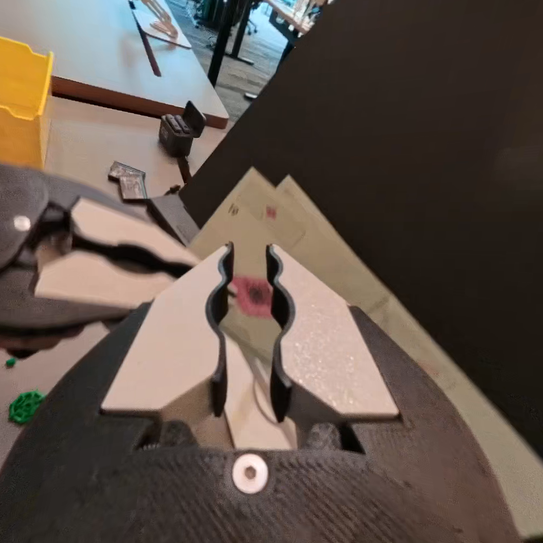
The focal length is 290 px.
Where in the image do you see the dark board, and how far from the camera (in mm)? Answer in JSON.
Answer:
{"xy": [430, 151], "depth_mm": 197}

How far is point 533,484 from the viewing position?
0.162m

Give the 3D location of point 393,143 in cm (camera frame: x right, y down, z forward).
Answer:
(8.3, -8.9, 20.9)

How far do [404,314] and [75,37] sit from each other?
0.994 metres

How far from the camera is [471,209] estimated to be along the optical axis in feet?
0.602

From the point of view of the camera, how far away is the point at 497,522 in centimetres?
5.0

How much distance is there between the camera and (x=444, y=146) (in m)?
0.193

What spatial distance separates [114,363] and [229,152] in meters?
0.260

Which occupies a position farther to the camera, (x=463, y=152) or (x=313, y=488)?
(x=463, y=152)

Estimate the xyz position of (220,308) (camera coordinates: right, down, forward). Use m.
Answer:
(-0.019, 0.013, 0.104)

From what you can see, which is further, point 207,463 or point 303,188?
point 303,188

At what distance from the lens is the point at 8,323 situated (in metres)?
0.103

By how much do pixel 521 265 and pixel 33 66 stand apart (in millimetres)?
715

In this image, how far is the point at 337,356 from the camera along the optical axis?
0.255 feet

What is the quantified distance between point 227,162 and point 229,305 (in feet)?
0.513

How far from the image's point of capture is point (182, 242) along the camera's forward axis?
443 millimetres

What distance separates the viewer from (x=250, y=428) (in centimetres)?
33.7
